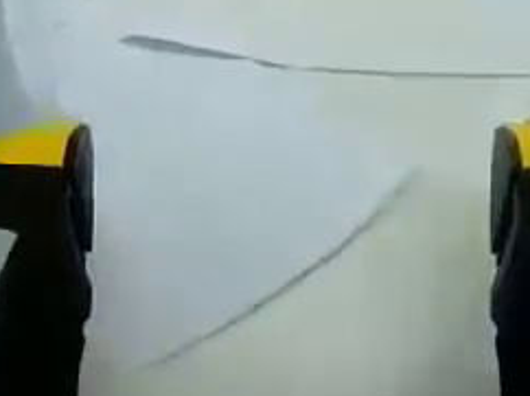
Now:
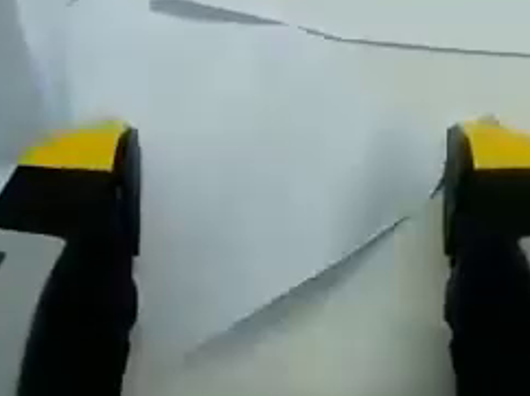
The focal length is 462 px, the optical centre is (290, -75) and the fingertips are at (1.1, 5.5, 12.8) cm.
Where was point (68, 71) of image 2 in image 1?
[58, 101]
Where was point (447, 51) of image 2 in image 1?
[397, 75]
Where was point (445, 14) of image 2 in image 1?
[401, 38]
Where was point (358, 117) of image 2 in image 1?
[316, 141]
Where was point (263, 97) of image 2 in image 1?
[232, 125]
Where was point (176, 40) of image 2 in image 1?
[152, 73]
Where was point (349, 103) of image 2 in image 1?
[308, 129]
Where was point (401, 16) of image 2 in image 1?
[359, 42]
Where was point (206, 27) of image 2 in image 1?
[179, 62]
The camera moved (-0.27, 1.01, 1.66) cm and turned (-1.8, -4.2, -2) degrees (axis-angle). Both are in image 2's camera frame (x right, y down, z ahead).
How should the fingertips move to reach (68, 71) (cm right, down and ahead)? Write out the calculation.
Same point in image 1: (58, 101)
Lens distortion: too large to triangulate
Estimated depth ≈ 15.4 cm
Right of the camera ≈ -8.4 cm
Down from the camera ≈ 5.5 cm
Offset = (right, down, depth) - fingertips = (-8.4, 5.5, 15.4) - (1.1, 5.5, 12.8) = (-9.5, 0.0, 2.6) cm
Would the fingertips close on that exact spot? no
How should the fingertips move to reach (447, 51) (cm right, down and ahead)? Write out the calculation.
Same point in image 1: (397, 75)
Lens distortion: too large to triangulate
Estimated depth ≈ 16.6 cm
Right of the camera ≈ 6.1 cm
Down from the camera ≈ 4.9 cm
Offset = (right, down, depth) - fingertips = (6.1, 4.9, 16.6) - (1.1, 5.5, 12.8) = (5.0, -0.6, 3.8) cm
Would the fingertips close on that exact spot? no
